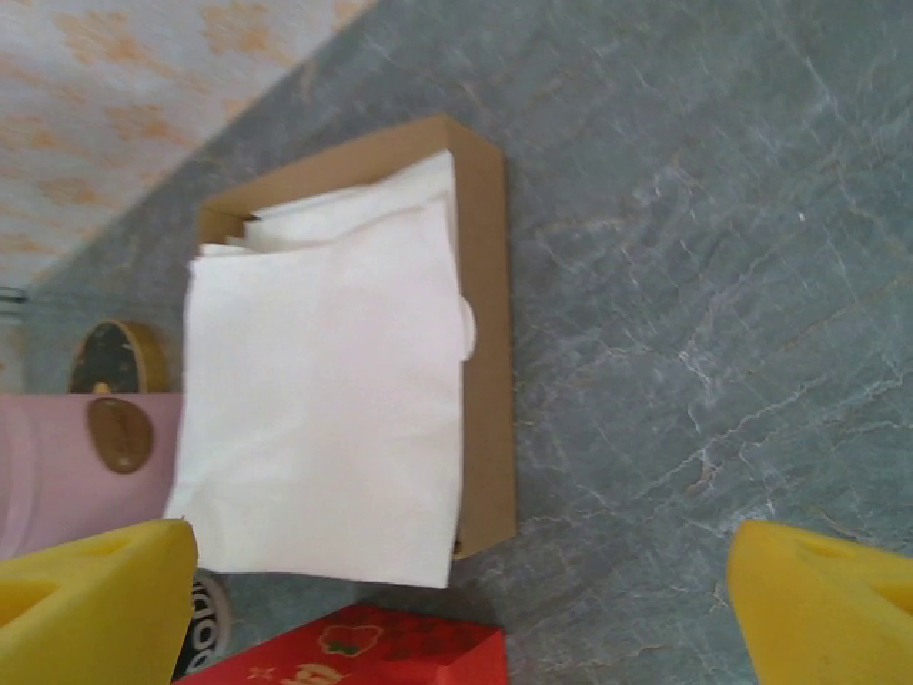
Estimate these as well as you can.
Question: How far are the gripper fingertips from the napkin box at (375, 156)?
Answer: 268 mm in a straight line.

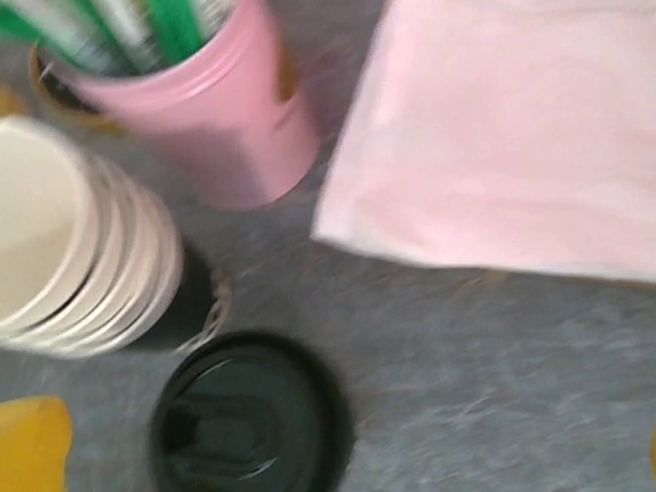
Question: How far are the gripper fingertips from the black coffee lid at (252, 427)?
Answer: 156 mm in a straight line.

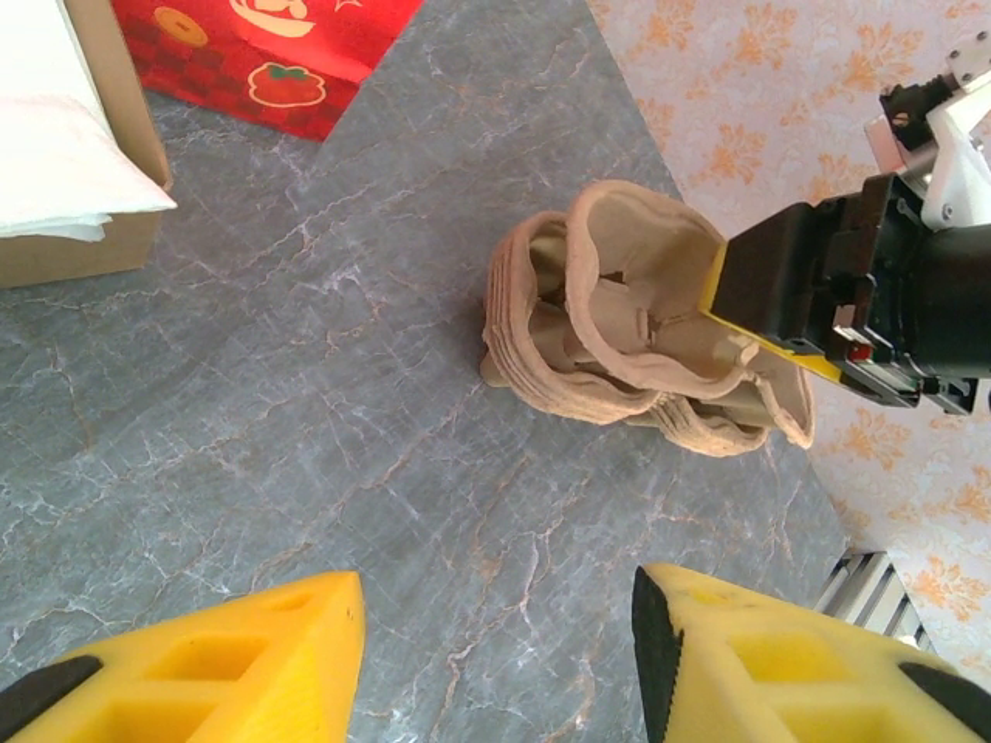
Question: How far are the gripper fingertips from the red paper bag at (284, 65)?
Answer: 263 mm in a straight line.

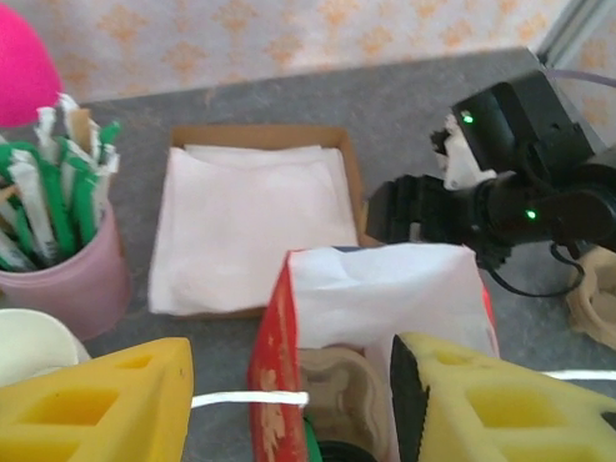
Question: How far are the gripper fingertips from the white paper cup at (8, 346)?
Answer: 320 mm in a straight line.

